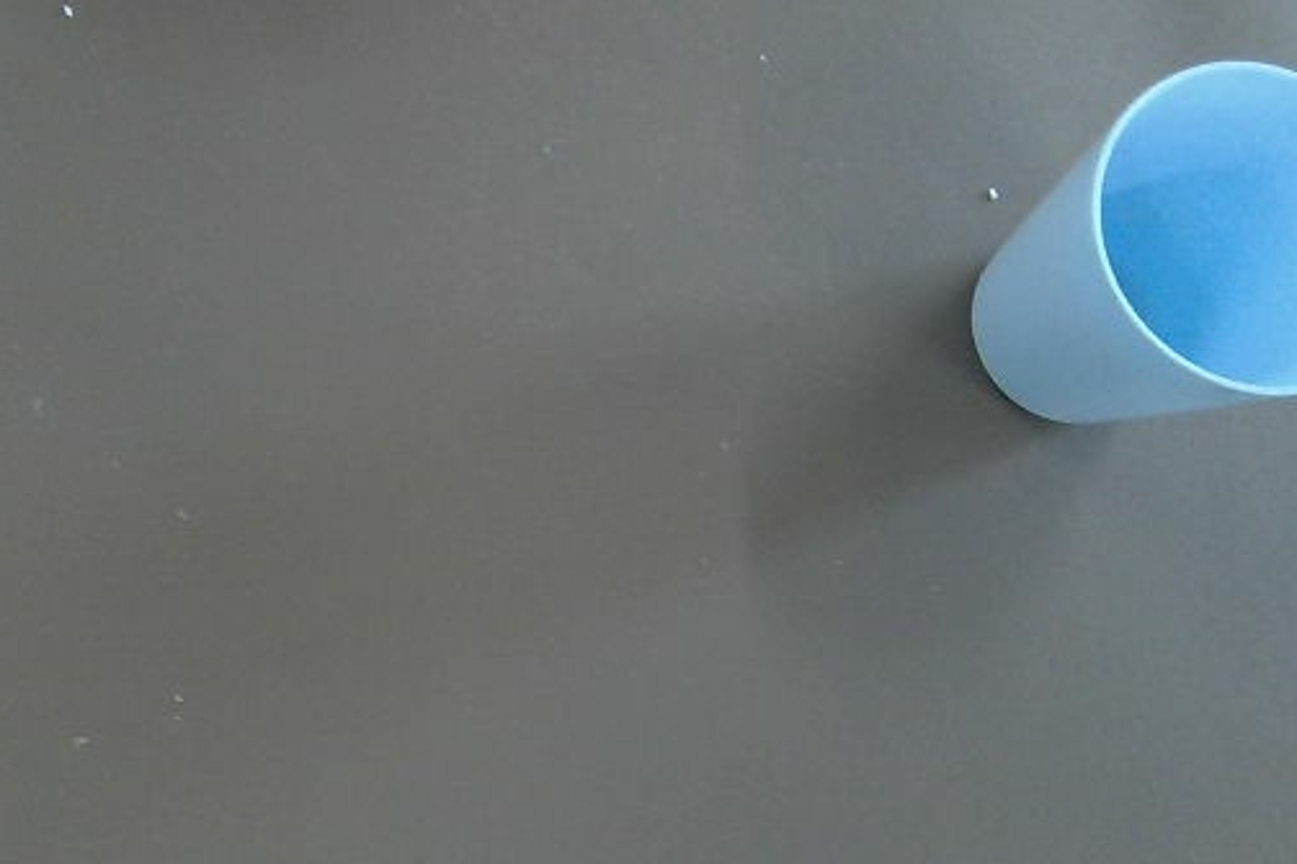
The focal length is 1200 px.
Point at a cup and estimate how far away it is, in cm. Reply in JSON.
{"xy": [1192, 272], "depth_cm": 32.4}
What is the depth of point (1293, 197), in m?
0.29
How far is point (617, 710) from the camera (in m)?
0.32
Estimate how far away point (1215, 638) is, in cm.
33.5
